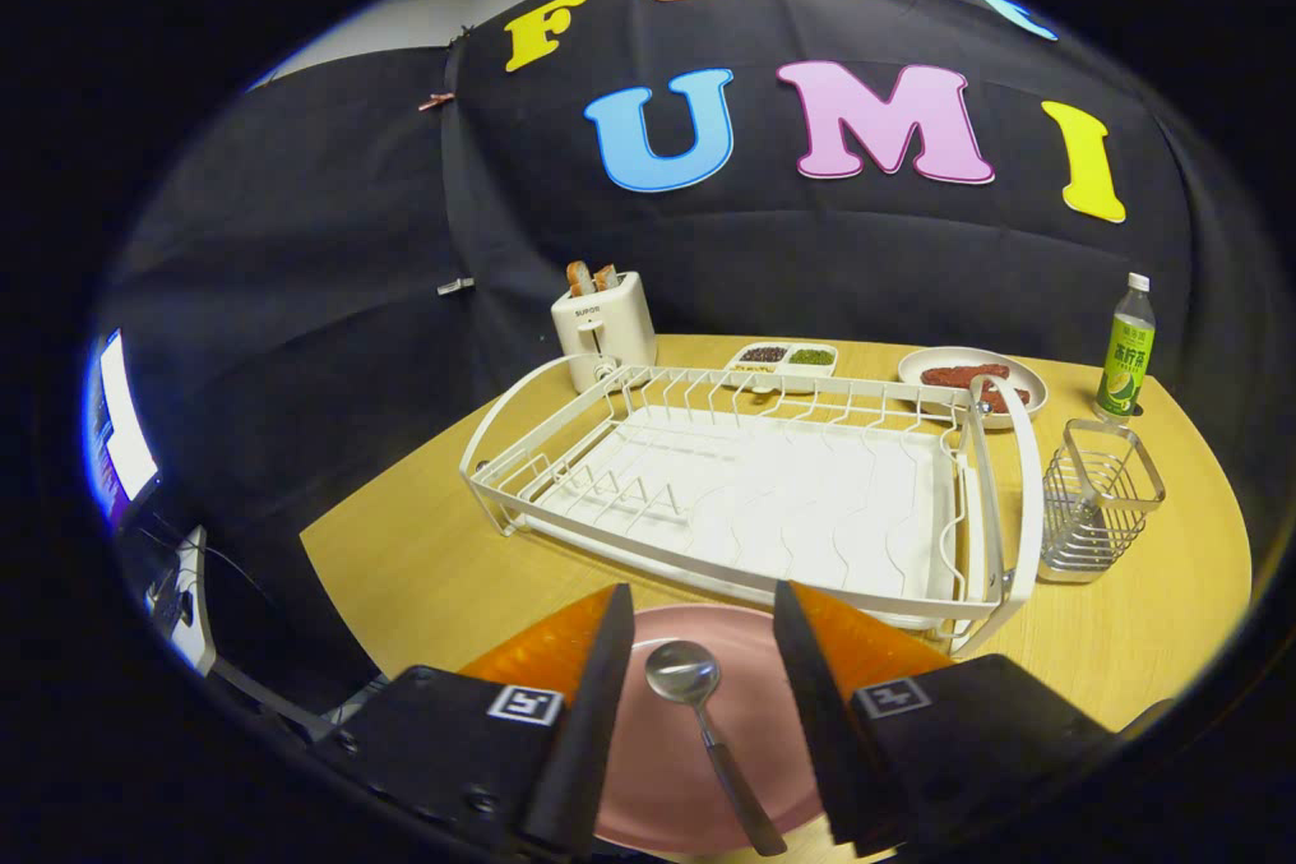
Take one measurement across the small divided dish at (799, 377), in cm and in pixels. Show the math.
Physical span ≈ 15.7 cm
Edges: (727, 364), (834, 369)
Span in pixels = √((834 − 727)² + (369 − 364)²) = 107 px
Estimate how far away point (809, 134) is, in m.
0.53
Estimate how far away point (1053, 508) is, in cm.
21.7
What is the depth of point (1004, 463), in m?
0.34
